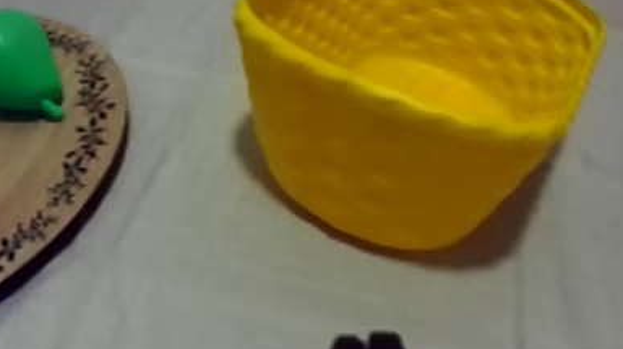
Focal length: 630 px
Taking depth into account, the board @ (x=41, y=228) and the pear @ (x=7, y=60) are 120 mm apart.
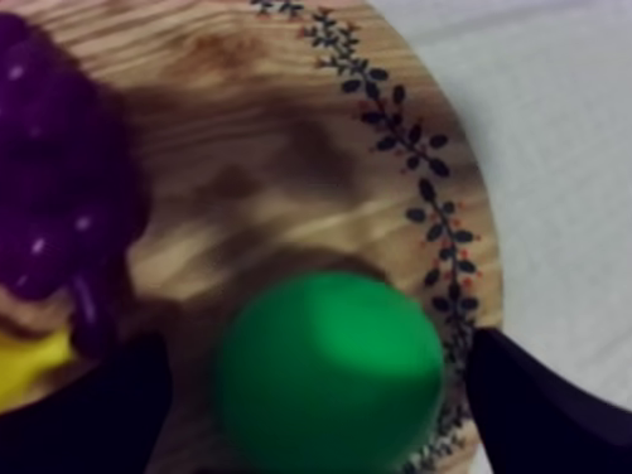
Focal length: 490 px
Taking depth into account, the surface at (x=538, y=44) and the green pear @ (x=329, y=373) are 179 mm apart.
